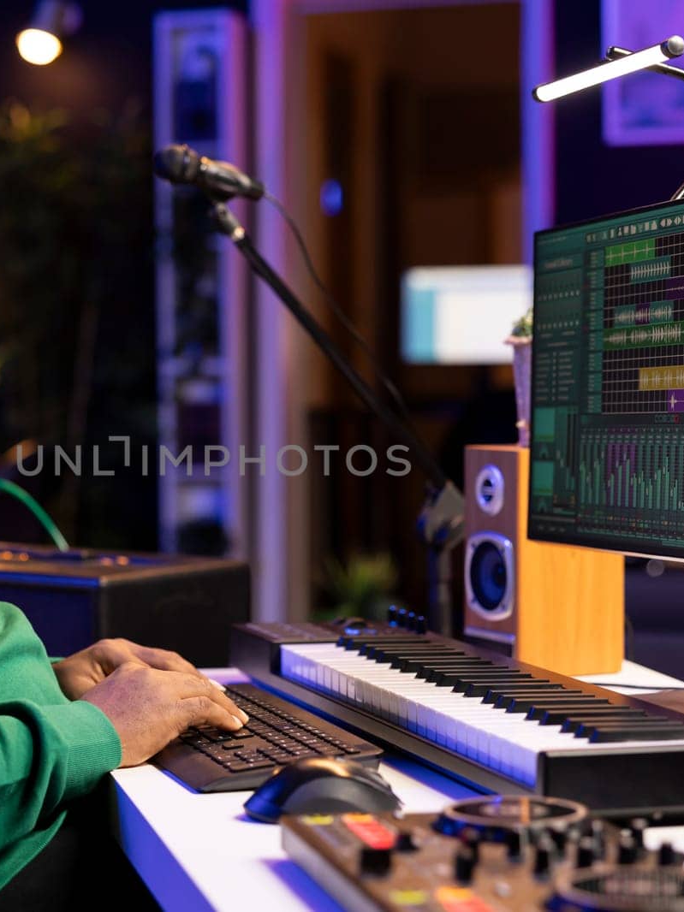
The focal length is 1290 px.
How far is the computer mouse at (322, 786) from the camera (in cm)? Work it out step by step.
Edges: (243, 807), (394, 792)
Physical span parallel to the image plane: about 11.2 cm
Apparent span = sqrt((394 - 243)^2 + (807 - 792)^2) = 152 px
Distance from the camera = focal length * physical span / apparent span = 1290 * 11.2 / 152 = 95.1 cm
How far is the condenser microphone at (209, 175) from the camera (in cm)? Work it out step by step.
Edges: (154, 156), (264, 192)
Physical span parallel to the image plane: about 15.9 cm
Apparent span = sqrt((264 - 154)^2 + (192 - 156)^2) = 116 px
Distance from the camera = focal length * physical span / apparent span = 1290 * 15.9 / 116 = 176.8 cm
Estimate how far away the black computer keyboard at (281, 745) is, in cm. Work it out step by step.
Edges: (155, 765), (348, 732)
Physical span parallel to the image plane: about 17.4 cm
Apparent span = sqrt((348 - 155)^2 + (765 - 732)^2) = 196 px
Distance from the camera = focal length * physical span / apparent span = 1290 * 17.4 / 196 = 114.5 cm
